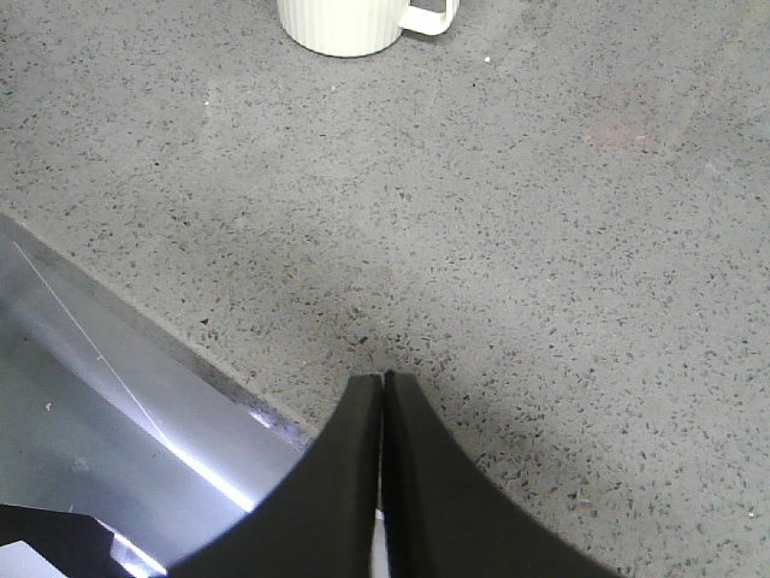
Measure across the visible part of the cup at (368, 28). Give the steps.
Actual size ≈ 9.0 cm
Endpoints: (284, 28), (446, 28)
Size in pixels = 446 − 284 = 162 px
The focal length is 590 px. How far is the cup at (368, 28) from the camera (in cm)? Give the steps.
Depth = focal length × actual size / size in pixels = 590 × 9.0 / 162 = 32.8 cm
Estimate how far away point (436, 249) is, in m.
0.270
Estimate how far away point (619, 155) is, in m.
0.315
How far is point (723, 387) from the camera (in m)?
0.246
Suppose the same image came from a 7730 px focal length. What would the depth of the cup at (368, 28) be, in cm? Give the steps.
Depth = focal length × actual size / size in pixels = 7730 × 9.0 / 162 = 429.4 cm
